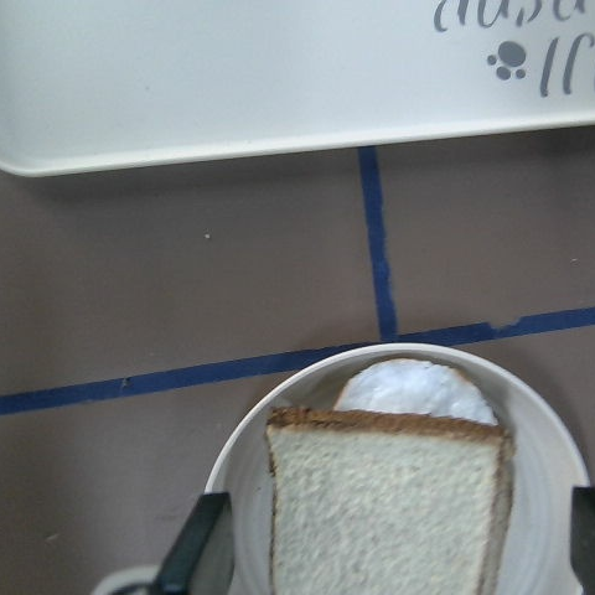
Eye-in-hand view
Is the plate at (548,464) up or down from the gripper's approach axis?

To aim directly at the plate at (548,464), the end effector must shift, in its own frame, down.

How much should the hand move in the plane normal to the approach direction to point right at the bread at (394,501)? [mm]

Move 7 mm to the right and 49 mm down.

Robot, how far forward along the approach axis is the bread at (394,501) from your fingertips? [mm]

Approximately 104 mm.

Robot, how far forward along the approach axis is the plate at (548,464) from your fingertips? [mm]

Approximately 136 mm.

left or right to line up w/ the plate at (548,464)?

Right, judging by the image.

